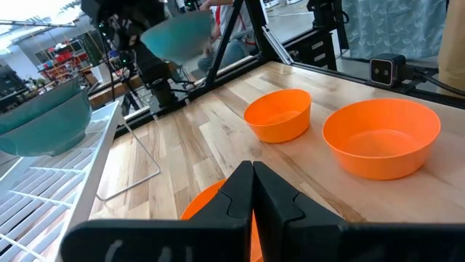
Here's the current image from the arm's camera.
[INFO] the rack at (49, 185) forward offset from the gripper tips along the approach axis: 11 centimetres
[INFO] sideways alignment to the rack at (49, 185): 20 centimetres to the left
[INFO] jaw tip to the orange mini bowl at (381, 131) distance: 29 centimetres
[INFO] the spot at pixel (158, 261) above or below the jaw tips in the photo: below
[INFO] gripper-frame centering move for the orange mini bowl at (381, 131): 20 centimetres to the right, 5 centimetres down
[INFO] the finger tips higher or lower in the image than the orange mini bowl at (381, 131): lower
